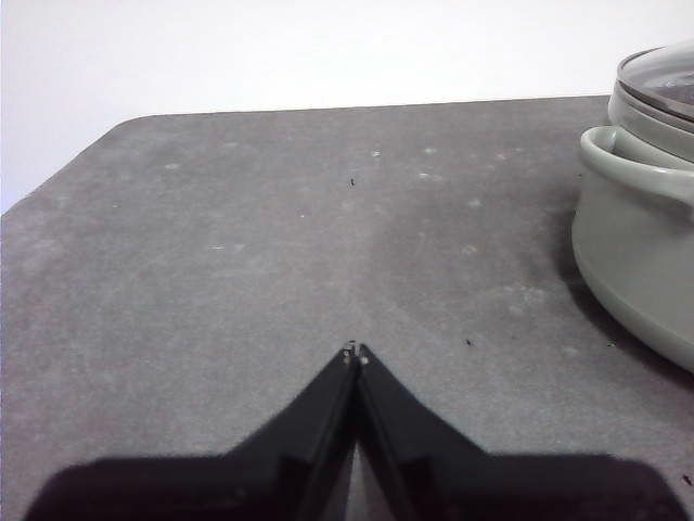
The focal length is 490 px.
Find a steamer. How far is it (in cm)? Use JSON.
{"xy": [640, 261], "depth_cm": 26.0}
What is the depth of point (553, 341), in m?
0.30
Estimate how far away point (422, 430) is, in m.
0.09
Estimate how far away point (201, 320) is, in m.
0.33
